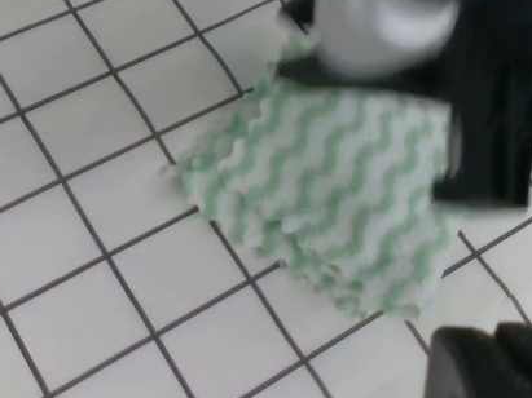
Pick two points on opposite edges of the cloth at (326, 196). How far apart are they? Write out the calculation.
Actual span ≈ 12.6 cm
Edges: (179, 170), (453, 219)
Apparent span = √((453 - 179)² + (219 - 170)²) = 278 px
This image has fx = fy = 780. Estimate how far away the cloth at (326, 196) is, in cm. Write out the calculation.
Depth = focal length × actual span / apparent span = 780 × 12.6 / 278 = 35.4 cm
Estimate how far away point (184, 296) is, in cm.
32.8
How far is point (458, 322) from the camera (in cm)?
33.6
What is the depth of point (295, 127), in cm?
36.2
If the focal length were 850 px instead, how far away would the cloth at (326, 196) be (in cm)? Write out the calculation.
Depth = focal length × actual span / apparent span = 850 × 12.6 / 278 = 38.5 cm
